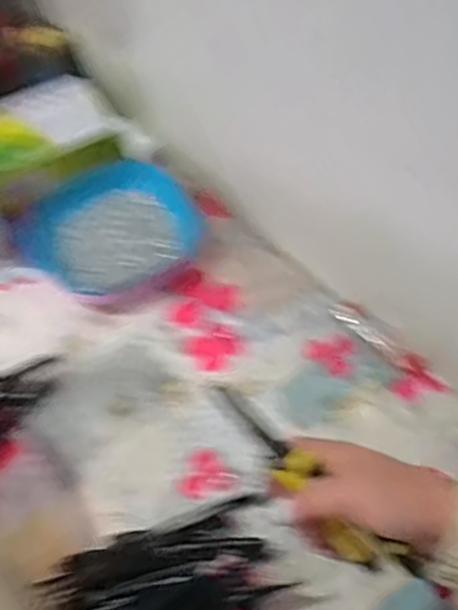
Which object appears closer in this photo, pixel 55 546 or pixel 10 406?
pixel 55 546

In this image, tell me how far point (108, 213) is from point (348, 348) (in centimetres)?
26.1

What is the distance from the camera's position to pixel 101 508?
1.616 feet

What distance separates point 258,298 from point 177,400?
0.382 ft

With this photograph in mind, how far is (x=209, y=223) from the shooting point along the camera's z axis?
0.626 metres

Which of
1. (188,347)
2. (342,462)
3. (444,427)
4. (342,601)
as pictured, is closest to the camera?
(342,462)

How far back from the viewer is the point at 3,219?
25.14 inches

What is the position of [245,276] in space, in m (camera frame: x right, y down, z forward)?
(0.016, -0.025, 0.599)

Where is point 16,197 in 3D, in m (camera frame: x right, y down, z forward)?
(-0.194, -0.097, 0.644)

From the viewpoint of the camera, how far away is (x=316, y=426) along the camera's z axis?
0.526m

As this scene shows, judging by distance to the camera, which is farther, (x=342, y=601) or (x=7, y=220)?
(x=7, y=220)

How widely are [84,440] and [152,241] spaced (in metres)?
0.194

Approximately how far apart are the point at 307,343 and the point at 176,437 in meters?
0.135

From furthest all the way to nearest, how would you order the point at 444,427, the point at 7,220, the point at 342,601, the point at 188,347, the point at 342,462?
the point at 7,220
the point at 188,347
the point at 444,427
the point at 342,601
the point at 342,462

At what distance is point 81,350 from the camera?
57.7cm

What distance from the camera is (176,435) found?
20.86 inches

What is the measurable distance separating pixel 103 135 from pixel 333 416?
36.1 centimetres

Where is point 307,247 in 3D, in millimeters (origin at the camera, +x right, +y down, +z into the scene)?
(82, -58, 682)

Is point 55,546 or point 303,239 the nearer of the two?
point 55,546

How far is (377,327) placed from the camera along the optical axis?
0.566m

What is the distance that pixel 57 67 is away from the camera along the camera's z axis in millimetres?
711

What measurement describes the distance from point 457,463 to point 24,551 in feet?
1.067

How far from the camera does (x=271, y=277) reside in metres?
0.597
